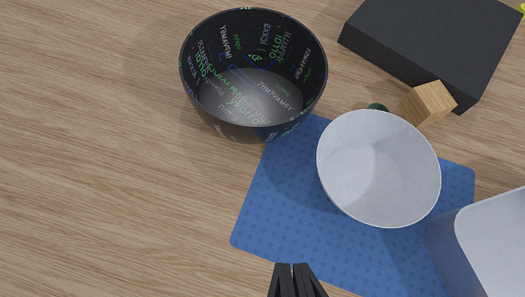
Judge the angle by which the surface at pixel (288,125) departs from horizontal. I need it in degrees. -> 86
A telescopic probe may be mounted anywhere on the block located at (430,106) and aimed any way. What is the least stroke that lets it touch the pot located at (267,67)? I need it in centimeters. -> 13
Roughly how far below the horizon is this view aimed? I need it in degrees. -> 65
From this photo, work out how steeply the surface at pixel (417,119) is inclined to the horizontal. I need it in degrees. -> 90
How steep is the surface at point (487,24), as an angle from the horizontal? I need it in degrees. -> 0
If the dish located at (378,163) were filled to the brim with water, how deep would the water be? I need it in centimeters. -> 5
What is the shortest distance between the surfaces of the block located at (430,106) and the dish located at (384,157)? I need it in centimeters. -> 4
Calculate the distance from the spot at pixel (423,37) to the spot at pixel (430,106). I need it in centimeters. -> 12
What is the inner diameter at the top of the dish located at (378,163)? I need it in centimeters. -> 14
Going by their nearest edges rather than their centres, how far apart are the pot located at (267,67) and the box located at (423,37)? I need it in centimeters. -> 9
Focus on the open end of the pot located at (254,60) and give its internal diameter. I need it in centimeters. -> 17
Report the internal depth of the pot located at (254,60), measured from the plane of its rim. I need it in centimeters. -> 7
